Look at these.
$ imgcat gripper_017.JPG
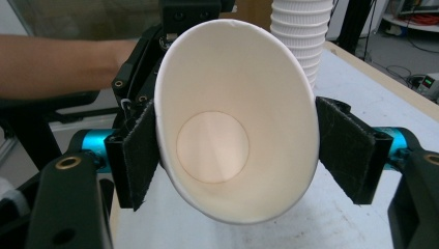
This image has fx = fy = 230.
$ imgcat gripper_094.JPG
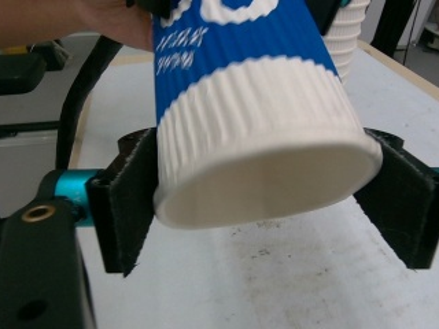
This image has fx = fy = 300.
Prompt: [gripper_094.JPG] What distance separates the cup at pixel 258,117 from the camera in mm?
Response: Around 73 millimeters.

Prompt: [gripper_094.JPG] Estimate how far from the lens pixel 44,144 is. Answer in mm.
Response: Around 1392 millimeters.

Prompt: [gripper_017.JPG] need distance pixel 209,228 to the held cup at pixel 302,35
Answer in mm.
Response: Around 264 millimeters.

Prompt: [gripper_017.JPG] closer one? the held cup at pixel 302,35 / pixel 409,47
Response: The held cup at pixel 302,35.

